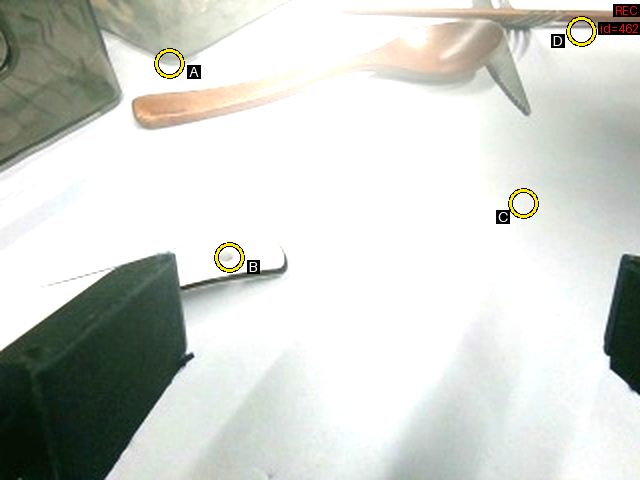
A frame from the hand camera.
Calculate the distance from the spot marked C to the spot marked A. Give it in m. 0.174
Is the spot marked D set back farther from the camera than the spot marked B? Yes
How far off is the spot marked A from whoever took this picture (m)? 0.211
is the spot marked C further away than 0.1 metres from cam Yes
